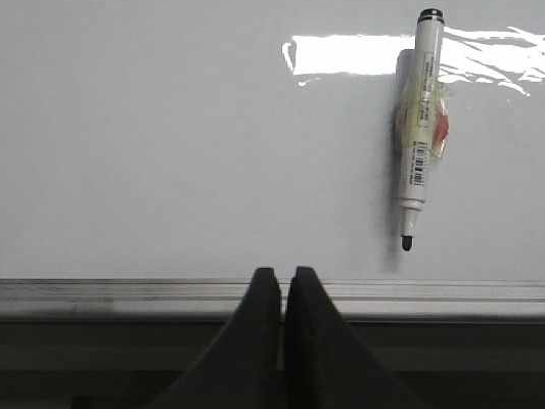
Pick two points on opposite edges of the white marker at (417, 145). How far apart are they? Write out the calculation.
True span ≈ 13.8 cm
Edges: (411, 248), (426, 9)
Span in pixels = √((426 − 411)² + (248 − 9)²) = 239 px
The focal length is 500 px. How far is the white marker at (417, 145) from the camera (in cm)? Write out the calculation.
Depth = focal length × true span / span in pixels = 500 × 13.8 / 239 = 28.9 cm
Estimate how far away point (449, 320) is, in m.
0.267
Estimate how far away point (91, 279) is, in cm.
26.5
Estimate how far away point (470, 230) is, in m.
0.285
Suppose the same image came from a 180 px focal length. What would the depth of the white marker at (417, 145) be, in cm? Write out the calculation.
Depth = focal length × true span / span in pixels = 180 × 13.8 / 239 = 10.4 cm
